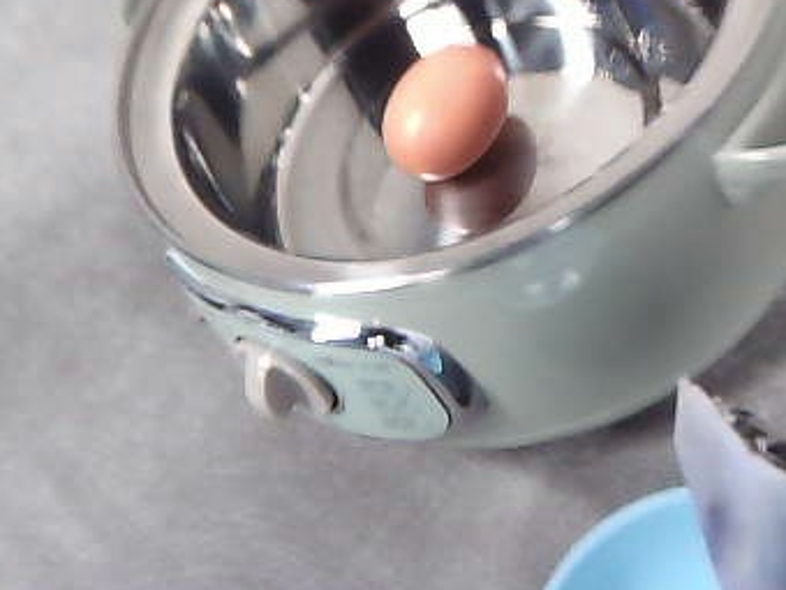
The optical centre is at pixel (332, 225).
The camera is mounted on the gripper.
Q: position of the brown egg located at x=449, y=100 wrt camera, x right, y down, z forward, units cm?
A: (4.3, -4.6, 38.6)
